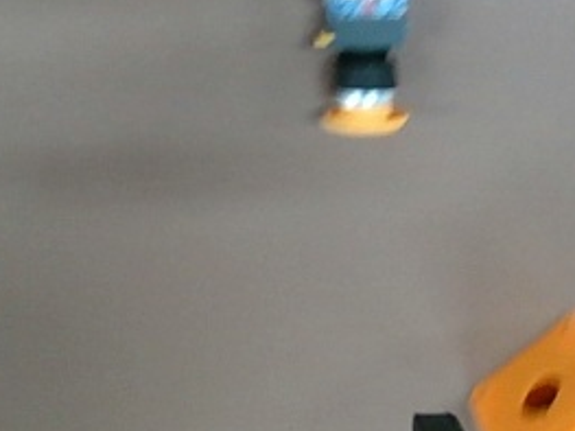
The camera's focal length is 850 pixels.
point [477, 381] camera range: 46.9 cm
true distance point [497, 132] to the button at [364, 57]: 8.1 cm
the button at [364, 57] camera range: 38.3 cm
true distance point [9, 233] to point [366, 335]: 19.5 cm
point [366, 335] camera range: 45.9 cm
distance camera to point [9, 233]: 43.7 cm
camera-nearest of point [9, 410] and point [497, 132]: Point [497, 132]
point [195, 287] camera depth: 44.9 cm
